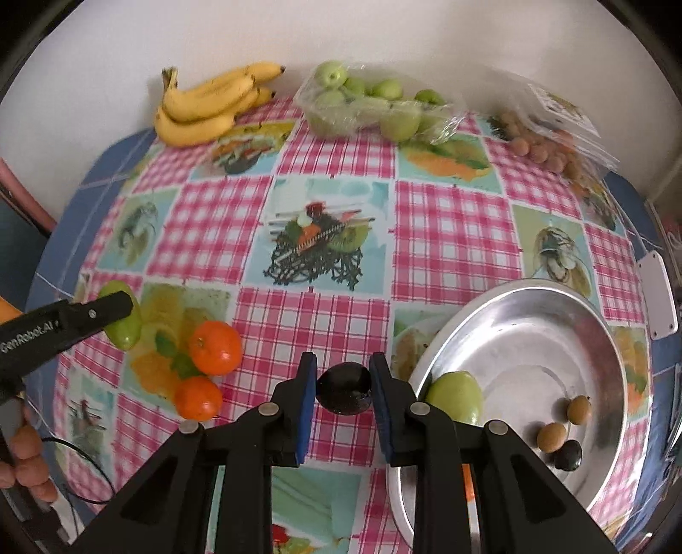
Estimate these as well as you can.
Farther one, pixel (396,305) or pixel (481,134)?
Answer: pixel (481,134)
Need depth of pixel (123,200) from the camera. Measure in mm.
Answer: 274 mm
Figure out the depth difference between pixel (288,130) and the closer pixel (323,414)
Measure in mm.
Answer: 117 mm
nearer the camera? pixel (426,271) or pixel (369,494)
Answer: pixel (369,494)
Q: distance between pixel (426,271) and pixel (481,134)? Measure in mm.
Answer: 241 mm
